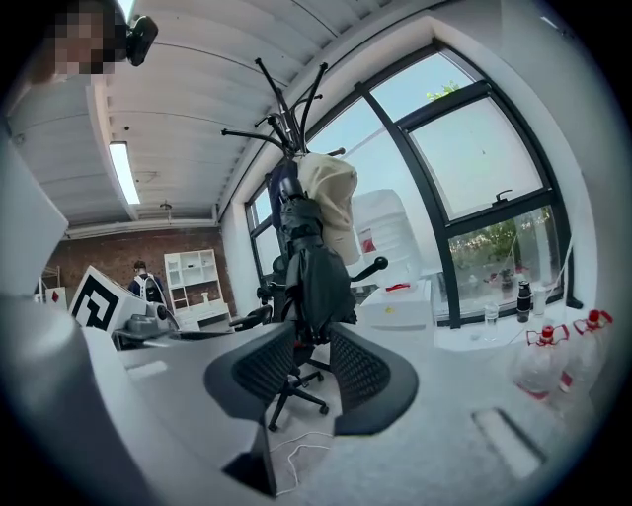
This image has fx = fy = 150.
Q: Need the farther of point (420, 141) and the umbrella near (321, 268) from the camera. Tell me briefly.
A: Point (420, 141), I'd say.
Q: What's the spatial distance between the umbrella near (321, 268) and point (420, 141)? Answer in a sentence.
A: That's roughly 1.275 m.
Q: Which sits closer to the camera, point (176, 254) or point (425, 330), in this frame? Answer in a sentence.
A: I'd say point (425, 330).
